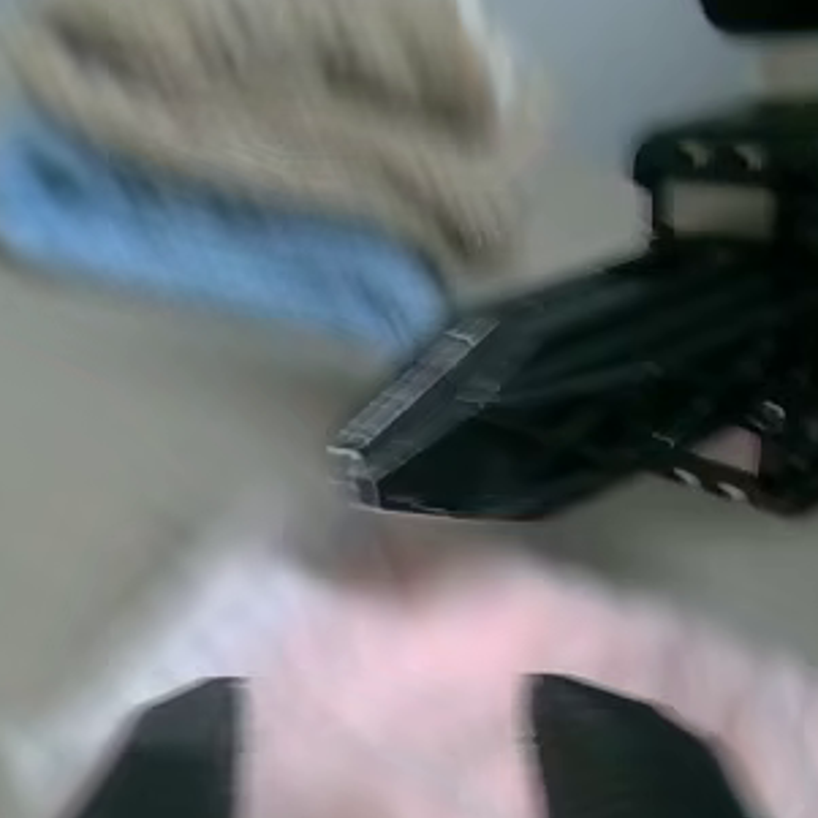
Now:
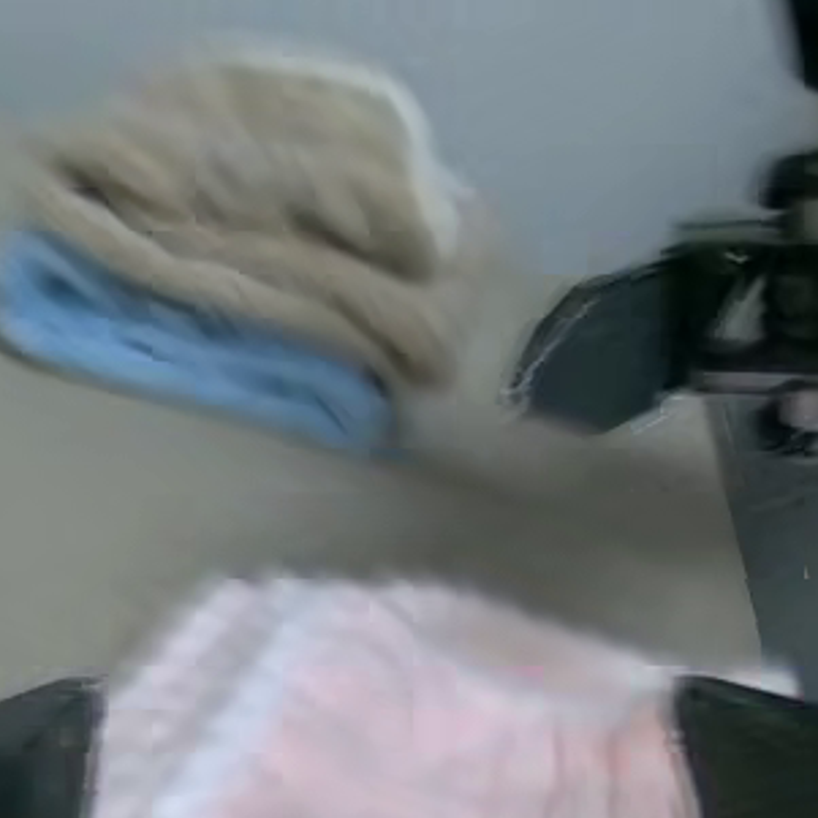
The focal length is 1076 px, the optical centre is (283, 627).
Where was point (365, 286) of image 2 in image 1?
[414, 147]
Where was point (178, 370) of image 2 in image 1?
[198, 266]
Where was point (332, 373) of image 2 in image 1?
[378, 258]
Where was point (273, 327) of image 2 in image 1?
[306, 206]
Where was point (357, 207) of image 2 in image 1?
[401, 49]
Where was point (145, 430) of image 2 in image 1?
[165, 334]
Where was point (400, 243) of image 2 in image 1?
[454, 89]
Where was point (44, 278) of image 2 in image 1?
[40, 168]
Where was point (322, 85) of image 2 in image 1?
out of view
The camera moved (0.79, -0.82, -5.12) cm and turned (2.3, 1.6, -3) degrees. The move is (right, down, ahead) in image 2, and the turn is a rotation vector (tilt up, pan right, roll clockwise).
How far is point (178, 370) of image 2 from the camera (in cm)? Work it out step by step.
Same point in image 1: (198, 266)
Lens distortion: small
Without the rotation = (198, 266) rotated by (-2.3, -1.6, 3) degrees = (187, 308)
Parallax in y = 308 - 370 = -62 px
Pixels from centre = 308 - 627 = -319 px
Depth = (focal length * move down - pixels from centre * move ahead) / parallax = (1076 * (-0.82) - (-319) * (-5.12)) / (-62) = (-882.32 - 1633.28) / (-62) = -2515.6 / (-62) = 40.6 cm
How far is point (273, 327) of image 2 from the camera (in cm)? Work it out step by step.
Same point in image 1: (306, 206)
Lens distortion: small
Without the rotation = (306, 206) rotated by (-2.3, -1.6, 3) degrees = (296, 256)
Parallax in y = 256 - 327 = -71 px
Pixels from centre = 256 - 627 = -371 px
Depth = (focal length * move down - pixels from centre * move ahead) / parallax = (1076 * (-0.82) - (-371) * (-5.12)) / (-71) = (-882.32 - 1899.52) / (-71) = -2781.84 / (-71) = 39.2 cm
